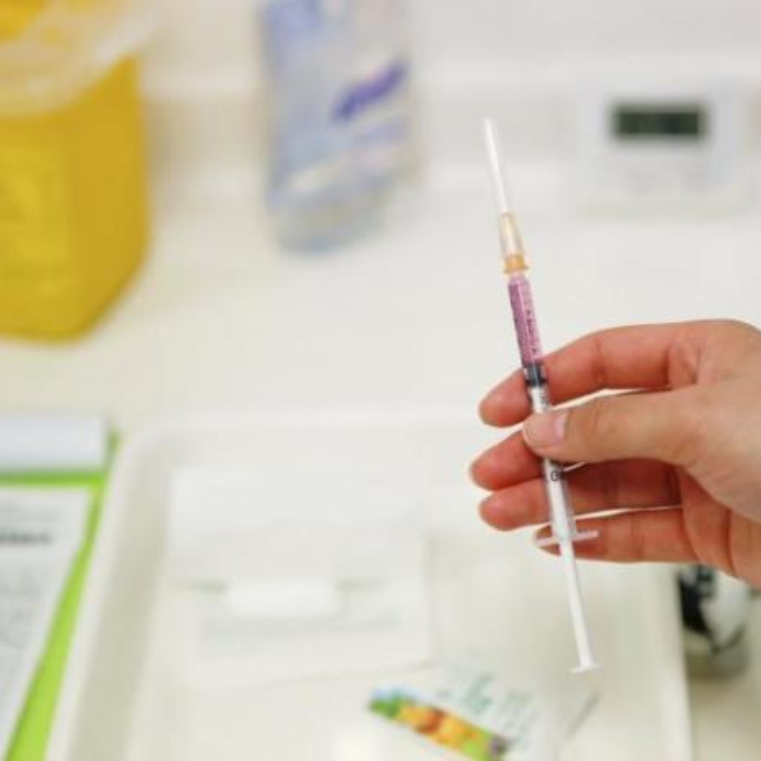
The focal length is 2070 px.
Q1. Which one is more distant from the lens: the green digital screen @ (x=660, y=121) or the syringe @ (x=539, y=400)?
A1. The green digital screen.

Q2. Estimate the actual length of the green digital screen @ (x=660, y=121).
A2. 42 millimeters.

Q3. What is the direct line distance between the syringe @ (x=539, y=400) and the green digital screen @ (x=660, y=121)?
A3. 274 millimeters.

